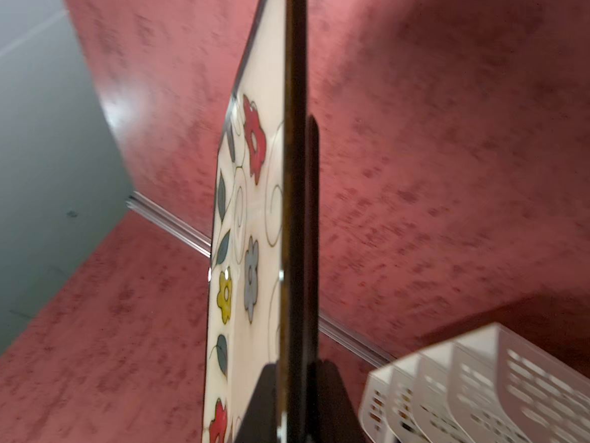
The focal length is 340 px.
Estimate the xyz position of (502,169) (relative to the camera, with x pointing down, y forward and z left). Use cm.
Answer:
(-4.6, 31.1, -19.2)

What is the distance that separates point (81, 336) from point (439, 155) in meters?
0.827

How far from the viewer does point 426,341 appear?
2.347 feet

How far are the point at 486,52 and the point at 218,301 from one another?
24.5cm

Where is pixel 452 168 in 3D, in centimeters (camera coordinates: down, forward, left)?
(-5.1, 33.6, -15.8)

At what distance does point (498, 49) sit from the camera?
23.3cm

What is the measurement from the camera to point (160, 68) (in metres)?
0.433

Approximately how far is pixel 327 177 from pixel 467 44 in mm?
230

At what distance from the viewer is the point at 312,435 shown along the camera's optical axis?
7.9 centimetres

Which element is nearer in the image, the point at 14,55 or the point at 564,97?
the point at 564,97

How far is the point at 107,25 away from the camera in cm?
41.8

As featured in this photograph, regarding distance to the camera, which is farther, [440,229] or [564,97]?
[440,229]

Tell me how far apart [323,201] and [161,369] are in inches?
22.52

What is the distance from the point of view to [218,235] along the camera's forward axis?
216 mm

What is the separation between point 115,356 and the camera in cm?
78.7

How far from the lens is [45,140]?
1989 mm

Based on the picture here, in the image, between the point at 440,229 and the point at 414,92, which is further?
the point at 440,229
